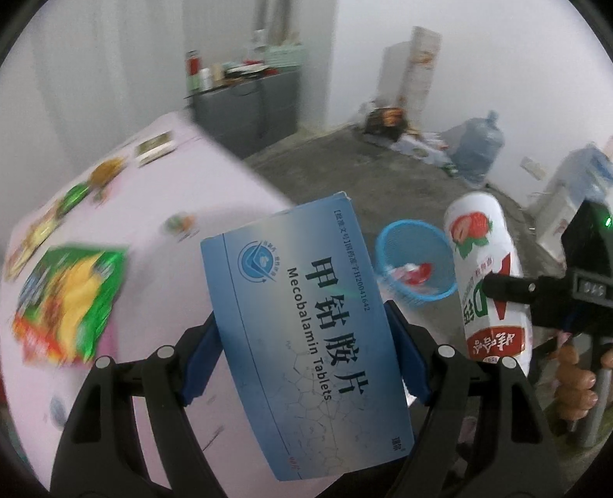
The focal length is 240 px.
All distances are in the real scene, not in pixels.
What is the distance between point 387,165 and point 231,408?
1273mm

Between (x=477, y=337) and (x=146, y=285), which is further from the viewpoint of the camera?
(x=146, y=285)

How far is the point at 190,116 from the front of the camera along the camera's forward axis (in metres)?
0.88

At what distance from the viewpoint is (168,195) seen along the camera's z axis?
29.1 centimetres

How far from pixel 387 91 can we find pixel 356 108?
0.933 feet

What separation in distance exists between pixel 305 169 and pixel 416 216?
0.56 metres

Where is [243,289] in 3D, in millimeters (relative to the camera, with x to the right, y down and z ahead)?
(-26, 17, 97)

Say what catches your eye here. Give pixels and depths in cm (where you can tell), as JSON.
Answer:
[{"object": "blue mesh waste basket", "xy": [416, 269]}, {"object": "water jug", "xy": [477, 149]}, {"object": "pink table", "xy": [151, 215], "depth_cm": 26.8}, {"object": "grey cabinet", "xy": [248, 106], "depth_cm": 92.2}, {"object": "blue medicine box", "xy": [306, 331], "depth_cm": 9.0}, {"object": "green chip bag", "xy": [69, 300]}]

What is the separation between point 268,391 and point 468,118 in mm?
1654

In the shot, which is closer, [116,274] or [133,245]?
[116,274]

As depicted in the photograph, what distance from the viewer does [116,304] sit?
0.19 meters

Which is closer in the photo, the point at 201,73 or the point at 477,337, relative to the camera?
the point at 477,337

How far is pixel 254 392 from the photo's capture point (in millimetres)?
84

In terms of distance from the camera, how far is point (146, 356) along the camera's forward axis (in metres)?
0.17

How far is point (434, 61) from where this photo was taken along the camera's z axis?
35.08 inches

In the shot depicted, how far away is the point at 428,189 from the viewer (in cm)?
108.2

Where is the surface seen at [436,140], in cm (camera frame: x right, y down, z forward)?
(81.4, -67.9, 122.2)

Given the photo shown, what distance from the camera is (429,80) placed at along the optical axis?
100.5 cm
